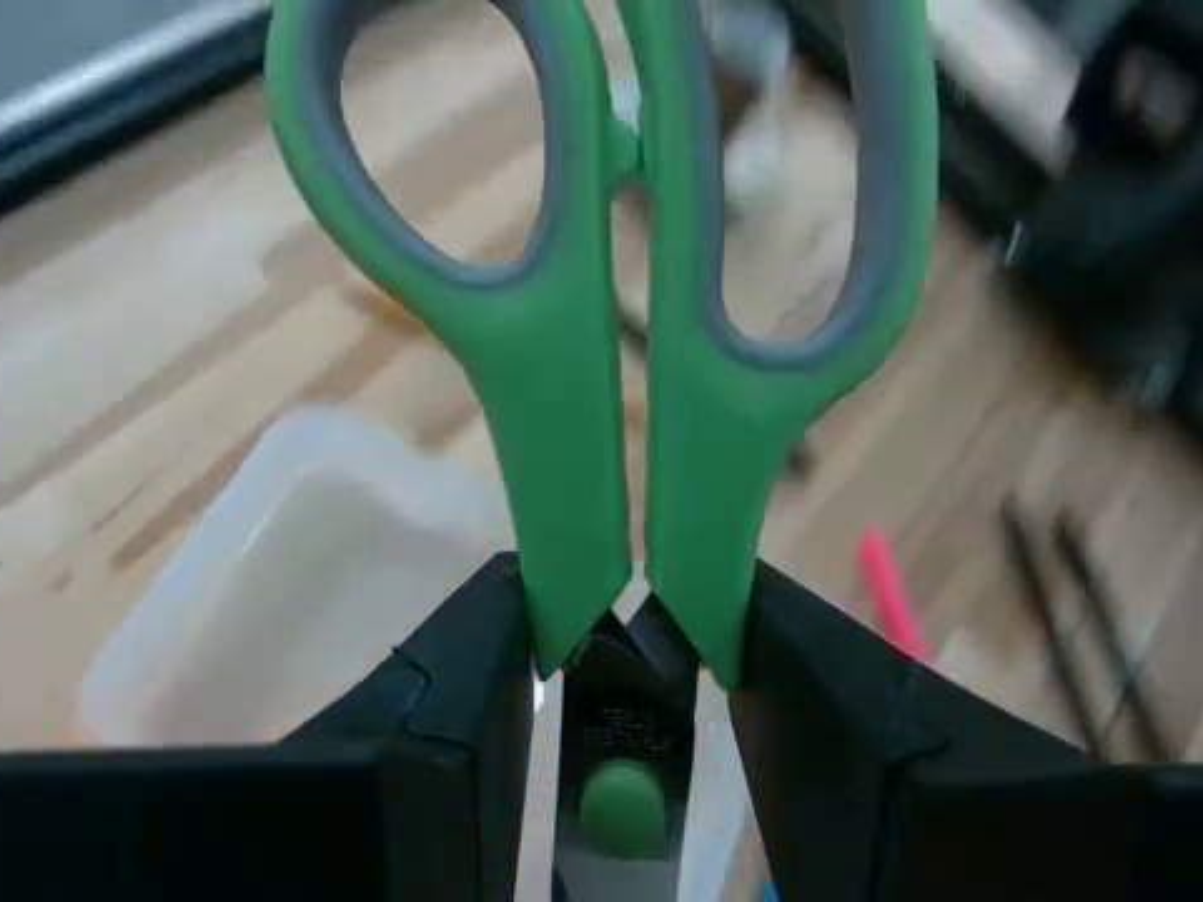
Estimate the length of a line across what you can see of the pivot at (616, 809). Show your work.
Physical size ≈ 1.0 cm
Endpoints: (580, 809), (665, 809)
Size in the image = 665 - 580 = 85 px
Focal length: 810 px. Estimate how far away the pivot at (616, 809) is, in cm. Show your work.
Distance from the camera = focal length · physical size / size in the image = 810 · 1.0 / 85 = 9.5 cm
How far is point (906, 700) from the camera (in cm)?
6.6
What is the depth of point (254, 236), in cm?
35.1
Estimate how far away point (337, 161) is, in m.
0.087
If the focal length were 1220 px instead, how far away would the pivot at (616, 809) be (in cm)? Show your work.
Distance from the camera = focal length · physical size / size in the image = 1220 · 1.0 / 85 = 14.4 cm
